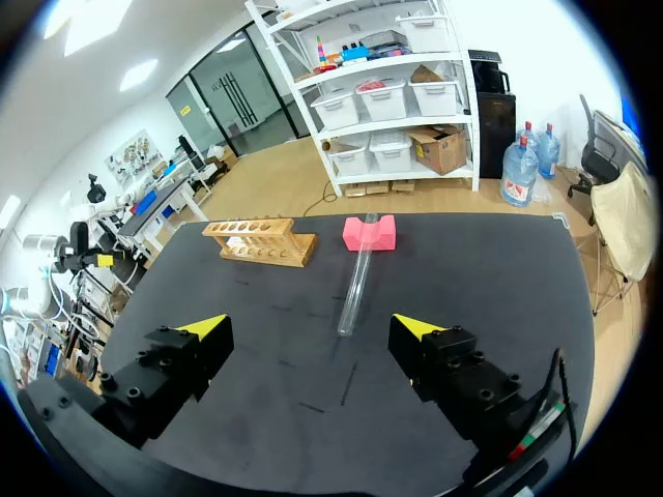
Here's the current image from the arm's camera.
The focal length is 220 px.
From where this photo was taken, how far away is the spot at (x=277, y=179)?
It's roughly 2.58 metres from the lens.
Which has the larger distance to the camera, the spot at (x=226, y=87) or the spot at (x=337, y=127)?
The spot at (x=226, y=87) lies farther out.
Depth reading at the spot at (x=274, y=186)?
2.48 metres, roughly.
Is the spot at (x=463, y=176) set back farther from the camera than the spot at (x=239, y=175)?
nope
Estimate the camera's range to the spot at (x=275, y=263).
Its depth is about 0.41 metres.
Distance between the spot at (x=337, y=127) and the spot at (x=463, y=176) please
Estimated: 0.97 metres.
